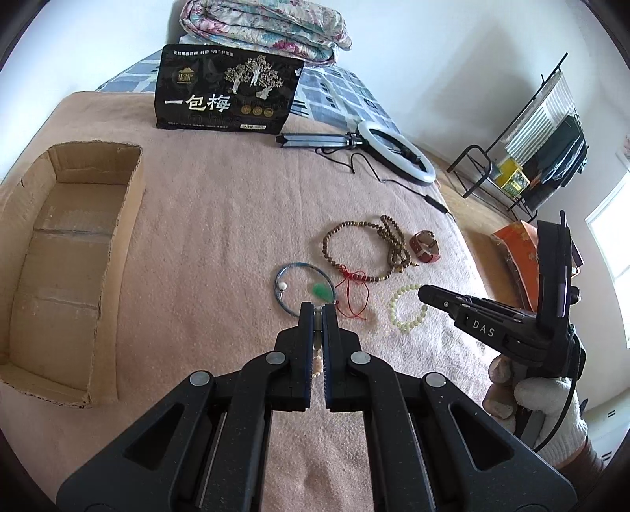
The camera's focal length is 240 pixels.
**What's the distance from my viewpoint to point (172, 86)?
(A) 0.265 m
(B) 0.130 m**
A

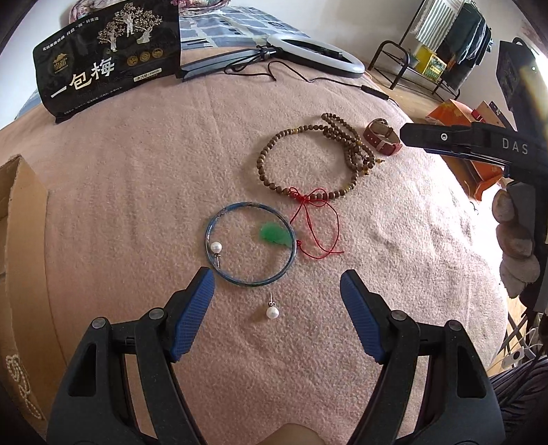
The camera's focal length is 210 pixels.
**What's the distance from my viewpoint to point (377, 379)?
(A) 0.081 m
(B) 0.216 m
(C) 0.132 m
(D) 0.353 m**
C

